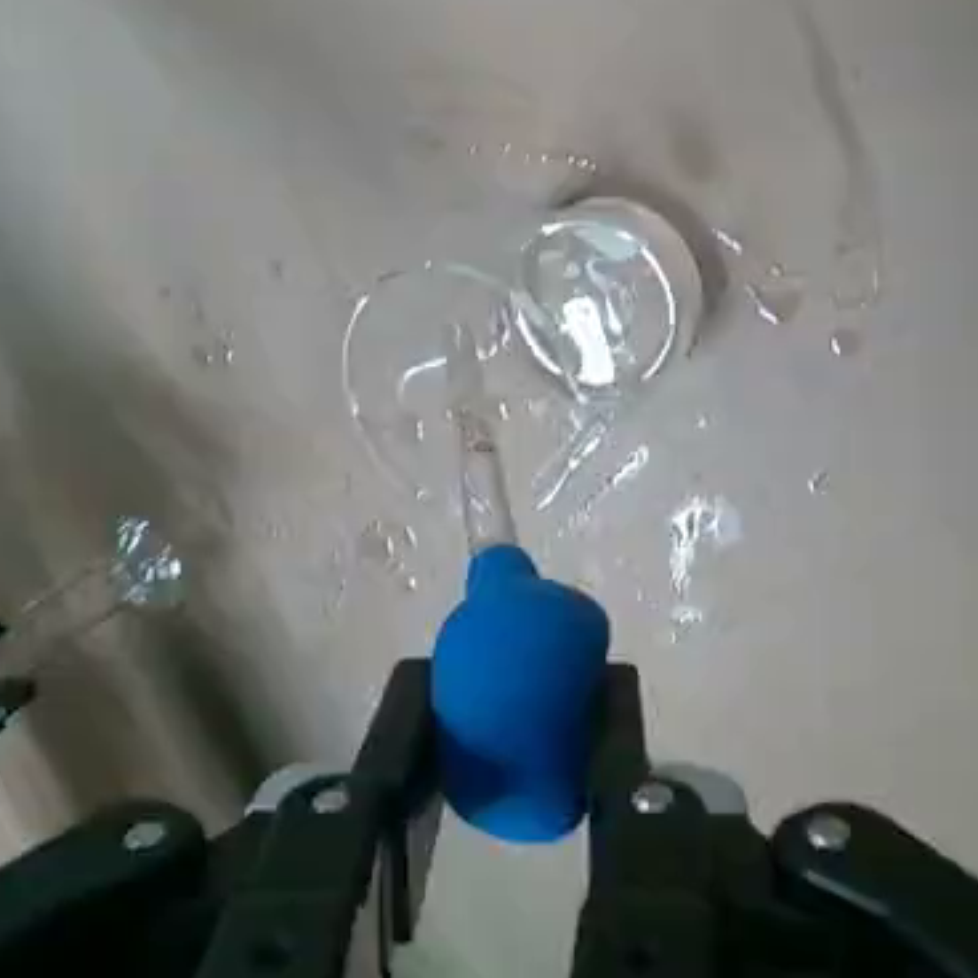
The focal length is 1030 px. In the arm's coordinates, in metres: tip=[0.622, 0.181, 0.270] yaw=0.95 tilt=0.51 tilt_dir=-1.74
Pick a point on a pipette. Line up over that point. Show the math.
Pipette: at (522, 694)
Spot straight below the gripper: (881, 283)
Offset right in the image: about 0.009 m (measured in the arm's xy plane; from this camera angle, the point appears left of the landing spot)
Offset up in the image: about 0.016 m (measured in the arm's xy plane; from this camera angle, the point appears below the landing spot)
Image right, in the arm's axes = (cos(yaw), sin(yaw)) = (cos(0.95), sin(0.95)) = (0.582, 0.813)
Image up, in the arm's axes = (-sin(yaw), cos(yaw)) = (-0.813, 0.582)
Move = offset right * image right + offset up * image up = 0.009 * (0.582, 0.813) + 0.016 * (-0.813, 0.582) = (-0.008, 0.017) m
New position = tip + move = (0.622, 0.181) + (-0.008, 0.017) = (0.614, 0.198) m
Length of the move = sqrt((-0.008)^2 + 0.017^2) = 0.019 m
Lined up before the move (within 0.02 m)? 0.019 < 0.02, so yes
